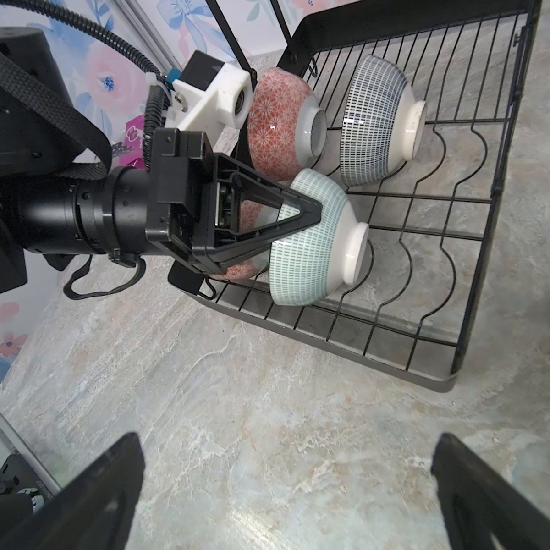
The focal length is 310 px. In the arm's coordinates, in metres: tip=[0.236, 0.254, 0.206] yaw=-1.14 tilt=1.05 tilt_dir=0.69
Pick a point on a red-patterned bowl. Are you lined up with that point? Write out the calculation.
Red-patterned bowl: at (280, 123)
Going straight down, the gripper lands at: (392, 461)
Error right in the picture ~ -0.052 m
Error up in the picture ~ 0.285 m
Picture right, in the arm's axes = (cos(yaw), sin(yaw)) = (cos(-1.14), sin(-1.14)) = (0.418, -0.909)
Picture up, in the arm's axes = (-sin(yaw), cos(yaw)) = (0.909, 0.418)
Move = error right * picture right + error up * picture up = -0.052 * (0.418, -0.909) + 0.285 * (0.909, 0.418) = (0.237, 0.166) m
Target = tip + move = (0.236, 0.254) + (0.237, 0.166) = (0.473, 0.420) m
Distance to move = sqrt(0.237**2 + 0.166**2) = 0.289 m
Lined up (within 0.02 m)? 0.289 >= 0.02, so no
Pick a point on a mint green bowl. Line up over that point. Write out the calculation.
Mint green bowl: at (313, 247)
Going straight down, the gripper lands at: (392, 461)
Error right in the picture ~ -0.019 m
Error up in the picture ~ 0.126 m
Picture right, in the arm's axes = (cos(yaw), sin(yaw)) = (cos(-1.14), sin(-1.14)) = (0.418, -0.909)
Picture up, in the arm's axes = (-sin(yaw), cos(yaw)) = (0.909, 0.418)
Move = error right * picture right + error up * picture up = -0.019 * (0.418, -0.909) + 0.126 * (0.909, 0.418) = (0.107, 0.070) m
Target = tip + move = (0.236, 0.254) + (0.107, 0.070) = (0.343, 0.324) m
Distance to move = sqrt(0.107**2 + 0.070**2) = 0.128 m
Lined up before moving (within 0.02 m)? 0.128 >= 0.02, so no
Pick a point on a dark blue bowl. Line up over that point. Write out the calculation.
Dark blue bowl: at (380, 118)
Going straight down, the gripper lands at: (392, 461)
Error right in the picture ~ 0.045 m (measured parallel to the ground, though from here the point appears left of the landing spot)
Error up in the picture ~ 0.246 m
Picture right, in the arm's axes = (cos(yaw), sin(yaw)) = (cos(-1.14), sin(-1.14)) = (0.418, -0.909)
Picture up, in the arm's axes = (-sin(yaw), cos(yaw)) = (0.909, 0.418)
Move = error right * picture right + error up * picture up = 0.045 * (0.418, -0.909) + 0.246 * (0.909, 0.418) = (0.242, 0.062) m
Target = tip + move = (0.236, 0.254) + (0.242, 0.062) = (0.478, 0.316) m
Distance to move = sqrt(0.242**2 + 0.062**2) = 0.250 m
Lined up before moving (within 0.02 m)? 0.250 >= 0.02, so no
